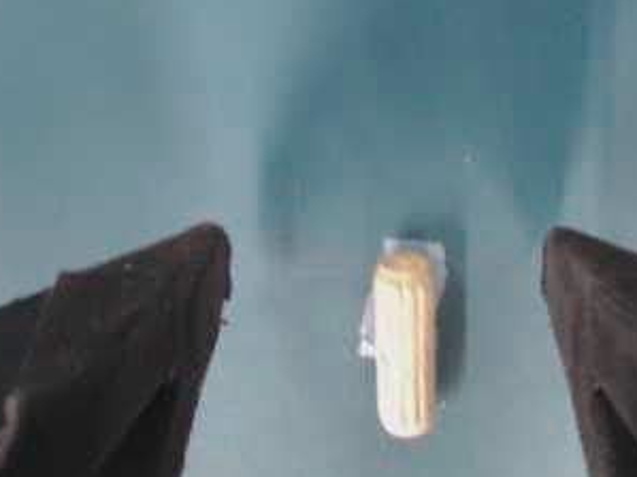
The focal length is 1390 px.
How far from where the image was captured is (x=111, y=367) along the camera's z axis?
0.112m

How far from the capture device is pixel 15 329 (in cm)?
11.4

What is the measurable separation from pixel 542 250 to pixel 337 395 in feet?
0.122

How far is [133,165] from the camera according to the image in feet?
0.620

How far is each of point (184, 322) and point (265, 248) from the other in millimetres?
57

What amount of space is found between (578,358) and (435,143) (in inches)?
1.83

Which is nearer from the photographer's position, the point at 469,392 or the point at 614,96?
the point at 614,96

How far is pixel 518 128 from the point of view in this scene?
0.181 meters

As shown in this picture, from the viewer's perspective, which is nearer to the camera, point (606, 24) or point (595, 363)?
point (595, 363)

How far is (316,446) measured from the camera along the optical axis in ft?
0.671

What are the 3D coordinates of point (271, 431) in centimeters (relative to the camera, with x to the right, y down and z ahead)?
(-0.7, 2.8, 20.4)

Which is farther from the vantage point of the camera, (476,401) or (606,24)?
(476,401)

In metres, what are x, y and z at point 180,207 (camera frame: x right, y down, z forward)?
(-0.019, -0.004, 0.191)

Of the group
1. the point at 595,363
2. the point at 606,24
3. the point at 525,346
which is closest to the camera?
the point at 595,363

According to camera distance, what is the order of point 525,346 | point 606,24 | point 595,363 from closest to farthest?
point 595,363, point 606,24, point 525,346

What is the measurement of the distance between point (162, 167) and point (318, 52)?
2.7 cm

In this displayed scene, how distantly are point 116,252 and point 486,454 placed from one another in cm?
6.1

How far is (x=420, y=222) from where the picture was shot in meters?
0.188

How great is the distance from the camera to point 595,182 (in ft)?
0.598

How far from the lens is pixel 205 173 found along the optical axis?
0.188 m

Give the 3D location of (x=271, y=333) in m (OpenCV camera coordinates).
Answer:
(-0.007, 0.013, 0.198)

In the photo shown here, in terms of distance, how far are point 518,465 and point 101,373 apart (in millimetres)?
106

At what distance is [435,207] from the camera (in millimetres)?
187
